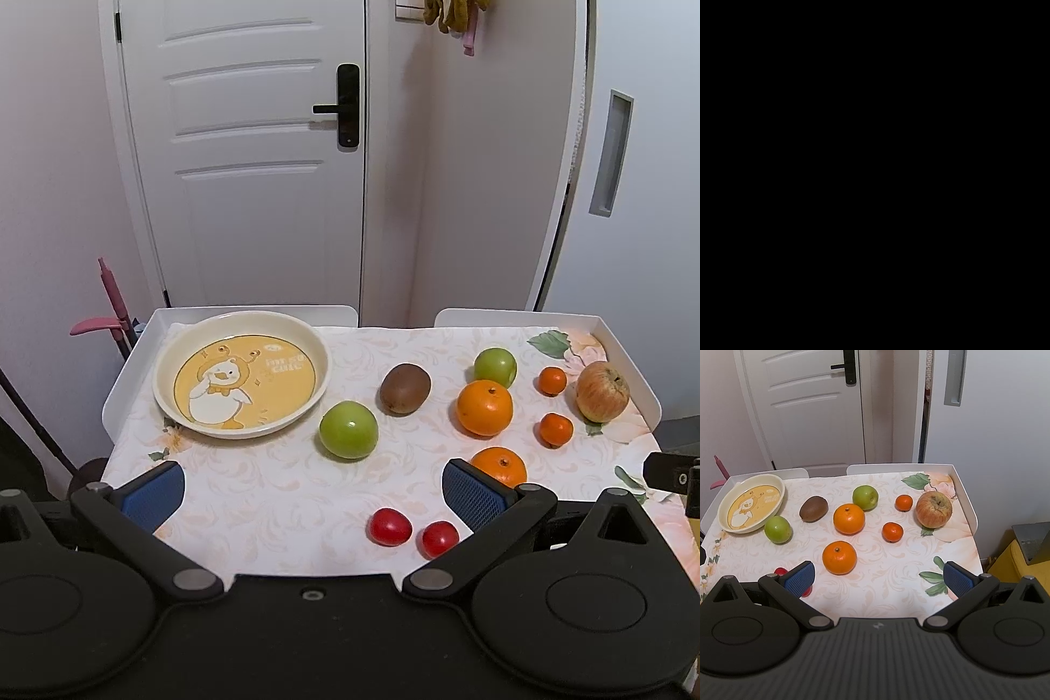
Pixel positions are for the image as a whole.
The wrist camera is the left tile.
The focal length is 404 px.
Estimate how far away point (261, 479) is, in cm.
36.5
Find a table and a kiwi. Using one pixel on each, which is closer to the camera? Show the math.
Table: at (265, 495), depth ≈ 35.1 cm
Kiwi: at (405, 388), depth ≈ 40.7 cm
Depths: 35.1 < 40.7
Closer: table
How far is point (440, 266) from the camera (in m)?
1.07
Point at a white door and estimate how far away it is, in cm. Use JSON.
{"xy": [255, 162], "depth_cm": 114.9}
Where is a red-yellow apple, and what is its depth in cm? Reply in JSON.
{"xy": [602, 399], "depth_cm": 36.2}
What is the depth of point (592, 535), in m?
0.07
